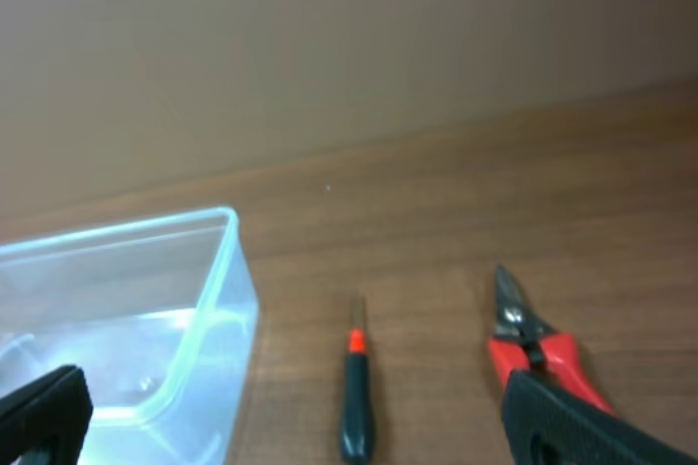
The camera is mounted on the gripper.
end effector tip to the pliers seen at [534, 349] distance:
9.2 in
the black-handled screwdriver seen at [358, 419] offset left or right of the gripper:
Right: 1.4 in
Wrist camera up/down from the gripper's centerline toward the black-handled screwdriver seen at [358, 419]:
Down
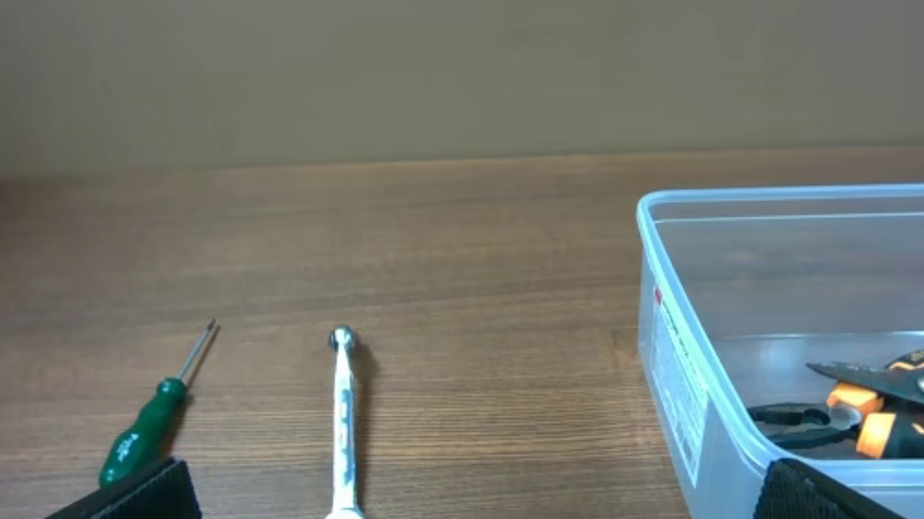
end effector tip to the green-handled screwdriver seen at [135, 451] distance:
10.5 in
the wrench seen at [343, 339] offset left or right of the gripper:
Left: 3.2 in
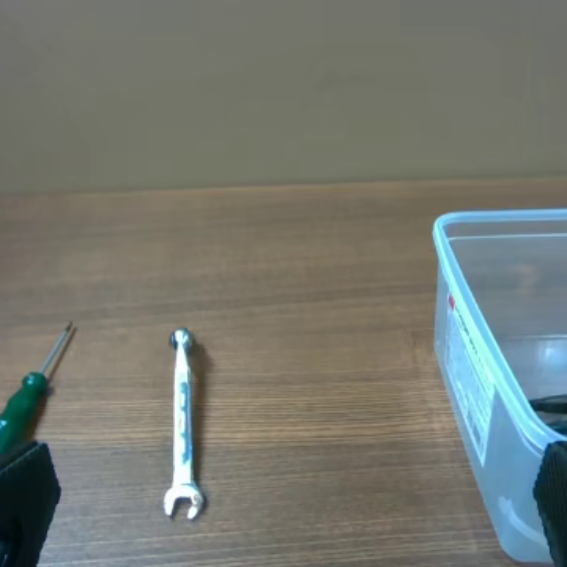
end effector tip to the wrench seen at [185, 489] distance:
7.8 in
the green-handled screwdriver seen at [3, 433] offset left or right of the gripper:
Left: 6.8 in
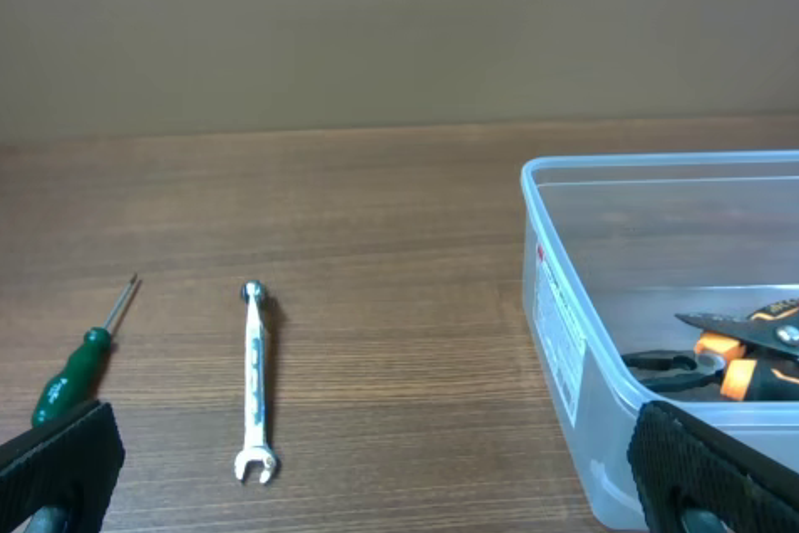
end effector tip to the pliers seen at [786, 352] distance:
11.6 in
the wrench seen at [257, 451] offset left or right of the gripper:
Left: 2.4 in
